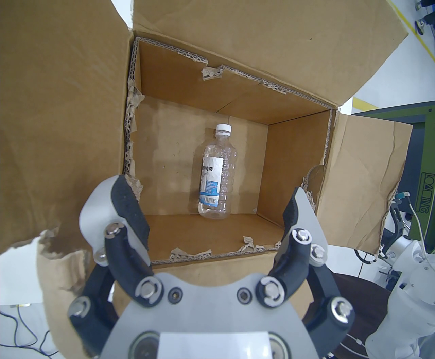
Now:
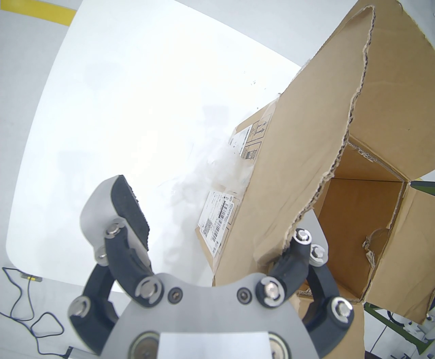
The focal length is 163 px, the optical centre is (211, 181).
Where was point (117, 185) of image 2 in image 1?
on the gripper
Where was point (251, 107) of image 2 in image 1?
hidden
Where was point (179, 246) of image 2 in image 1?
hidden
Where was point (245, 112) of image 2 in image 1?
hidden
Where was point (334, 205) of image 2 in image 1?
[273, 153]
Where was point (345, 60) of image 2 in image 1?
out of view
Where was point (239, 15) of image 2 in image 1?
out of view
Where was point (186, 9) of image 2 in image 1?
out of view
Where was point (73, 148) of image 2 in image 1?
out of view
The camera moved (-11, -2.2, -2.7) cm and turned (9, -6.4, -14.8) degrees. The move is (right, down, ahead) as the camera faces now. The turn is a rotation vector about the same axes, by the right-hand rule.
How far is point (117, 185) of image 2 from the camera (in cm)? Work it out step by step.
In image 1: it moves with the camera, so can't triangulate
Depth by eye ≈ 9.6 cm
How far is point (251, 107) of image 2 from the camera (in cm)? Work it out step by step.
In image 1: hidden, so can't triangulate
Depth by eye ≈ 35.1 cm
